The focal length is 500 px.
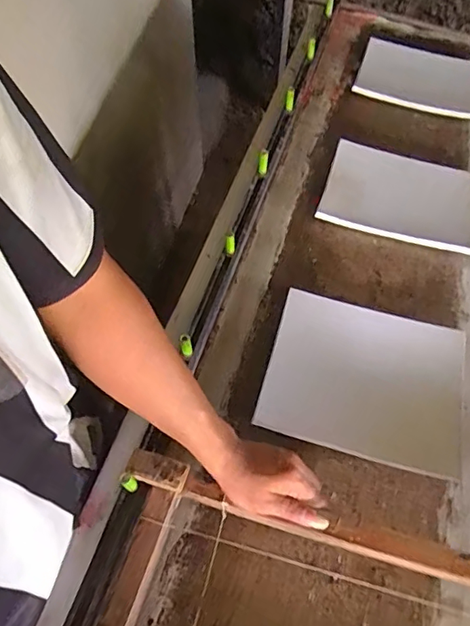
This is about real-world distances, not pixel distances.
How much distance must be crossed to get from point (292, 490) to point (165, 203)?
1443 millimetres

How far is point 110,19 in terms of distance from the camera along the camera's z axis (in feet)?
4.276

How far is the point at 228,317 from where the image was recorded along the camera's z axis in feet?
2.470

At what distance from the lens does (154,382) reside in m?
0.501

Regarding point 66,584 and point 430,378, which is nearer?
point 66,584

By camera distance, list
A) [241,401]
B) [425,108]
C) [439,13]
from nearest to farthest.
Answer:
[241,401]
[425,108]
[439,13]

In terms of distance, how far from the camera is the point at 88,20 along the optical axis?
4.336 ft

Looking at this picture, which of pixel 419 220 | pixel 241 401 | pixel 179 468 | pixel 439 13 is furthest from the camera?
pixel 439 13

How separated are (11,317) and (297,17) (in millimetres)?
1743

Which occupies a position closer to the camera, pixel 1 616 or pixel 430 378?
pixel 1 616

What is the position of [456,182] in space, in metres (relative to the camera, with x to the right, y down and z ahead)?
(0.391, -0.231, 0.866)

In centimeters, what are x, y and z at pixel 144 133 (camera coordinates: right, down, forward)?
(-30.3, -60.2, 170.6)

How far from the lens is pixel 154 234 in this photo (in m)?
1.847

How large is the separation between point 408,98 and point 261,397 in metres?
0.697

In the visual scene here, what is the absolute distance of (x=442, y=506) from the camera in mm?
612

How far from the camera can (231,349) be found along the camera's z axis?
727mm

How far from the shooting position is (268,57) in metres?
1.864

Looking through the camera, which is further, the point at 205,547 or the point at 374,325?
the point at 374,325

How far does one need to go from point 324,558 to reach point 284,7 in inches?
69.83

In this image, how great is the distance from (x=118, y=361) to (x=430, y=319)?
19.22 inches

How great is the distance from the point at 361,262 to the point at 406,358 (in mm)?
181

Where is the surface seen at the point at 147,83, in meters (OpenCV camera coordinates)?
(-0.271, -0.718, 1.590)

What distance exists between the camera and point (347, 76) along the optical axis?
1.032 m
